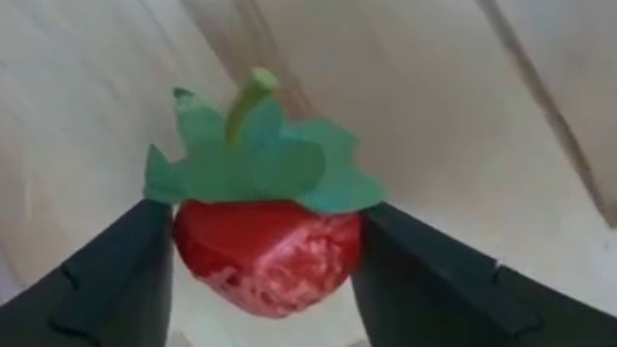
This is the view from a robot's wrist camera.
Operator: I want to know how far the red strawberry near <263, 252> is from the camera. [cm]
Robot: The red strawberry near <263, 252> is at a depth of 9 cm.
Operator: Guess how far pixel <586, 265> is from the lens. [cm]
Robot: Pixel <586, 265> sits 12 cm from the camera.
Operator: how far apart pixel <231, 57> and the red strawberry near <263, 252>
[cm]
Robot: The red strawberry near <263, 252> lies at a distance from pixel <231, 57> of about 4 cm.
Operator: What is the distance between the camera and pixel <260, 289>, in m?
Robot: Pixel <260, 289> has a depth from the camera of 0.09 m.
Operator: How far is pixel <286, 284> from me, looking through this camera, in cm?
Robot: Relative to the camera, pixel <286, 284> sits at a depth of 9 cm.
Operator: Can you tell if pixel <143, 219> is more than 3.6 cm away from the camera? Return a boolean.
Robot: true
